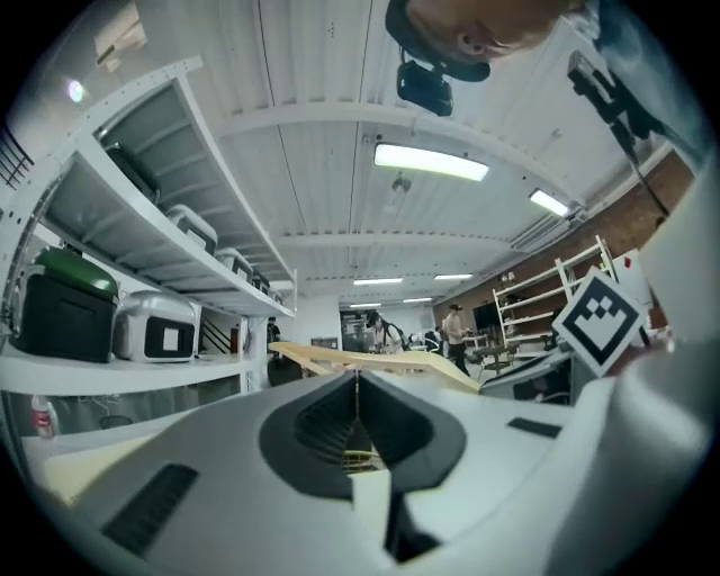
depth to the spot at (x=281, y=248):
2.78 m
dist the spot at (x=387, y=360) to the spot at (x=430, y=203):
2.62 m
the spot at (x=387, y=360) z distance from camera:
0.24 m
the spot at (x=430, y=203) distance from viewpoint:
2.23 m
